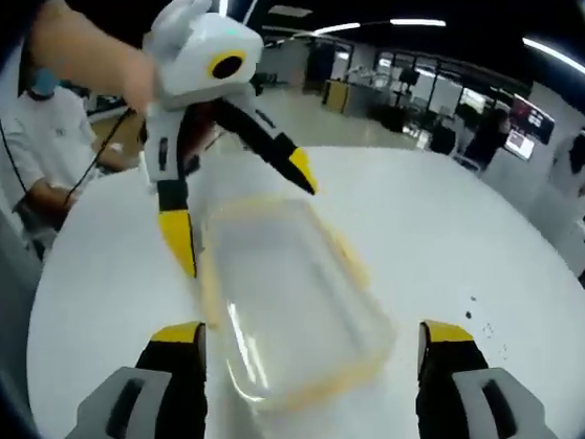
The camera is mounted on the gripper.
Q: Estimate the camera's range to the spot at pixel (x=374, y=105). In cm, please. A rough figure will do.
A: 400 centimetres.
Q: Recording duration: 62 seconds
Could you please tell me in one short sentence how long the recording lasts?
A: The recording lasts 62 seconds.
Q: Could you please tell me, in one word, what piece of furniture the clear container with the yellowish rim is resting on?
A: Table
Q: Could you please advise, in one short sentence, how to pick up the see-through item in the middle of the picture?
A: Grasp it gently by its rim or sides so that it doesn't bend or slip.
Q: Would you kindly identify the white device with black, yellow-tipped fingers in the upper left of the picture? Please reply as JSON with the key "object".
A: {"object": "gripper"}
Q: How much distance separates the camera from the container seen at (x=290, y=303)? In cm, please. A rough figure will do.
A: 21 centimetres.
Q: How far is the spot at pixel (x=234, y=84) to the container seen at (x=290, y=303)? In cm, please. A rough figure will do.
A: 20 centimetres.
